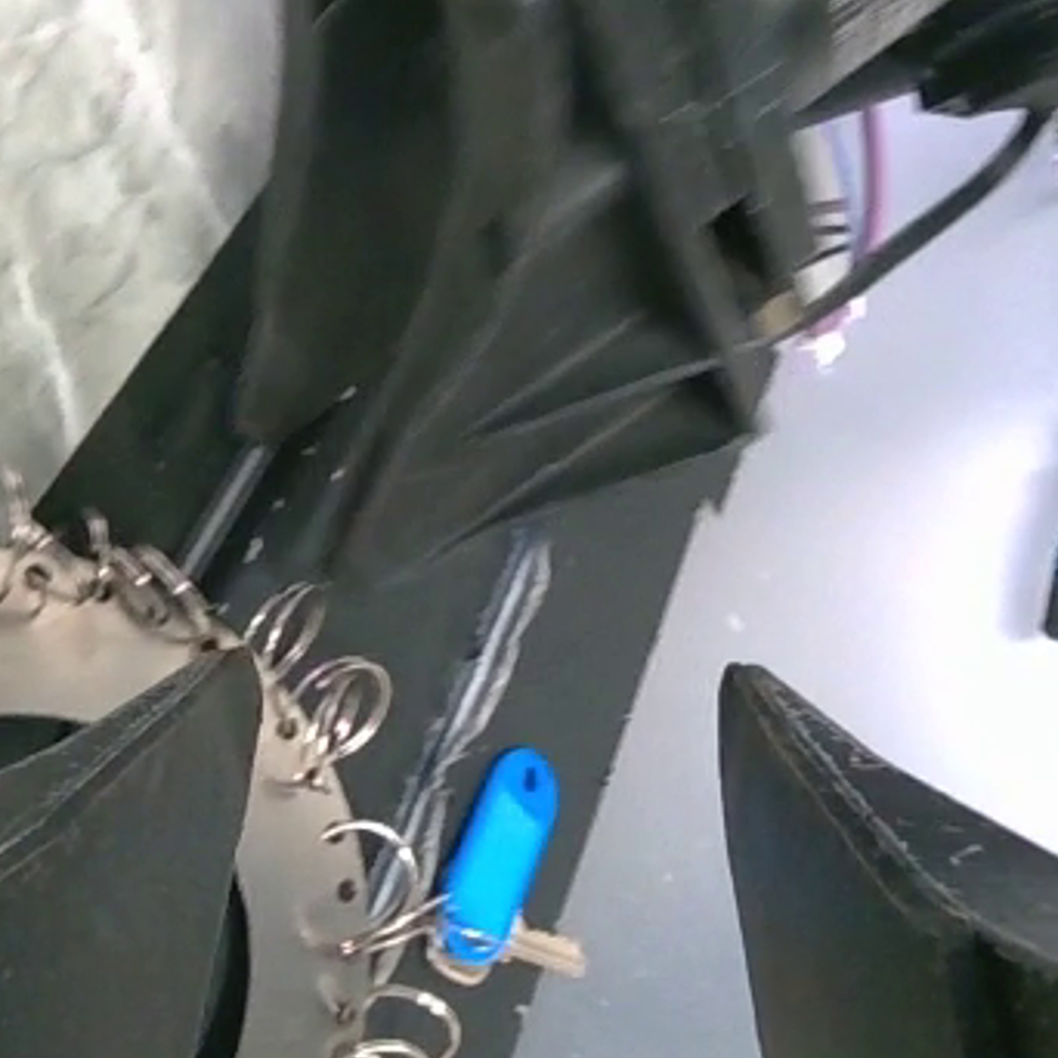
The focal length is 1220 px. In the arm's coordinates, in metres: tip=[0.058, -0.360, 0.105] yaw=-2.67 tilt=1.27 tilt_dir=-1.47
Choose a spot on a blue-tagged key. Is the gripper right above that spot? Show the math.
Blue-tagged key: pixel (511, 824)
Going straight down, the gripper lands at: (104, 713)
Gap right in the picture ≈ 0.096 m
Gap up in the picture ≈ -0.019 m
Picture right, in the arm's axes = (cos(yaw), sin(yaw)) = (cos(-2.67), sin(-2.67)) = (-0.891, -0.454)
Picture up, in the arm's axes = (-sin(yaw), cos(yaw)) = (0.454, -0.891)
Move = gap right × picture right + gap up × picture up = 0.096 × (-0.891, -0.454) + (-0.019) × (0.454, -0.891) = (-0.094, -0.027) m
Target = tip + move = (0.058, -0.360) + (-0.094, -0.027) = (-0.036, -0.387) m
Length of the move = √((-0.094)² + (-0.027)²) = 0.098 m
Lined up (within 0.02 m)? 0.098 ≥ 0.02, so no
